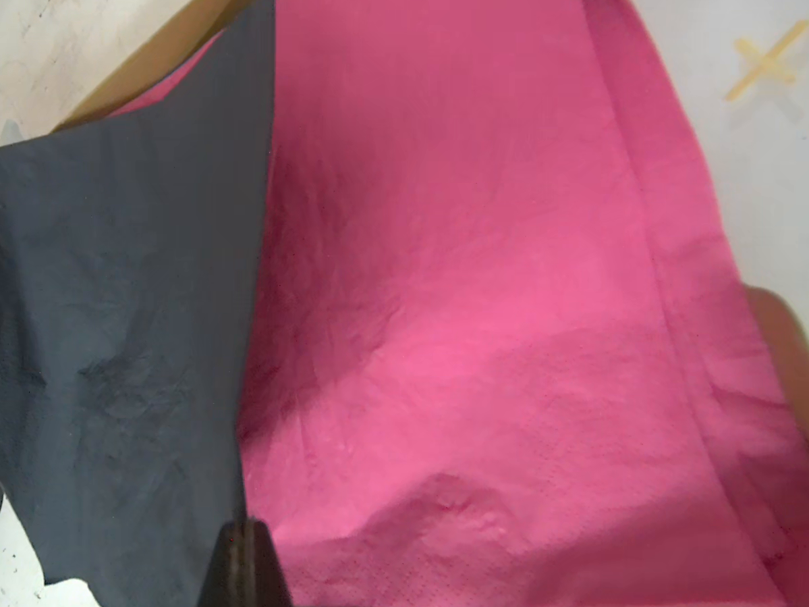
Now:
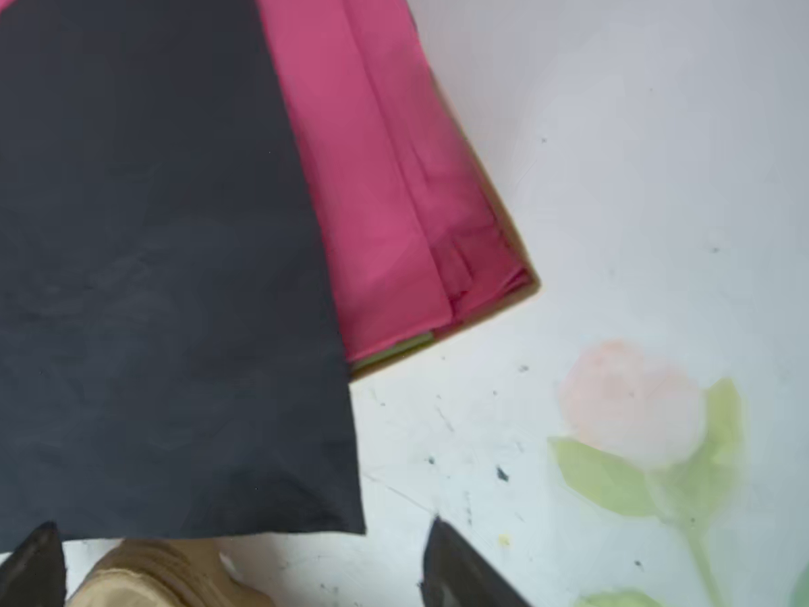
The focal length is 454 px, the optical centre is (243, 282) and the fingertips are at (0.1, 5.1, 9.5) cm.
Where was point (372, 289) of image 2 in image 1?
[631, 512]
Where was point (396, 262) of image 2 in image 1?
[671, 489]
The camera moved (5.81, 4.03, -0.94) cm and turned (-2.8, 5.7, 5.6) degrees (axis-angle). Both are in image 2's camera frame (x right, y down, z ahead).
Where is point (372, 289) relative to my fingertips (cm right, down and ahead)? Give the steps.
In image 1: (631, 512)
Lens distortion: small
Without the rotation = (631, 512) rotated by (2.8, -5.7, -5.6) degrees = (569, 436)
Shift in x = 569 - 372 = 197 px
Pixels from centre = 569 - 243 = 326 px
Depth = (focal length * move right - pixels from centre * move ahead) / shift = (454 * 5.81 - 326 * (-0.94)) / 197 = (2637.74 - (-306.44)) / 197 = 2944.18 / 197 = 14.9 cm
Right of the camera = (x - centre x) * depth / focal length = (372 - 243) * 14.9 / 454 = 4.2 cm
Down from the camera = (y - centre y) * depth / focal length = (289 - 282) * 14.9 / 454 = 0.2 cm
Offset = (right, down, depth) - fingertips = (4.2, 0.2, 14.9) - (0.1, 5.1, 9.5) = (4.1, -4.9, 5.4) cm
Between the fingers? no
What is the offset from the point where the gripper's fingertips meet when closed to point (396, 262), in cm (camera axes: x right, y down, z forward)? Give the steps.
In image 1: (671, 489)
Lens distortion: small
Without the rotation = (671, 489) rotated by (2.8, -5.7, -5.6) degrees = (601, 411)
Shift in x = 601 - 396 = 205 px
Pixels from centre = 601 - 243 = 358 px
Depth = (focal length * move right - pixels from centre * move ahead) / shift = (454 * 5.81 - 358 * (-0.94)) / 205 = (2637.74 - (-336.52)) / 205 = 2974.26 / 205 = 14.5 cm
Right of the camera = (x - centre x) * depth / focal length = (396 - 243) * 14.5 / 454 = 4.9 cm
Down from the camera = (y - centre y) * depth / focal length = (262 - 282) * 14.5 / 454 = -0.6 cm
Offset = (right, down, depth) - fingertips = (4.9, -0.6, 14.5) - (0.1, 5.1, 9.5) = (4.8, -5.7, 5.0) cm
Between the fingers? no
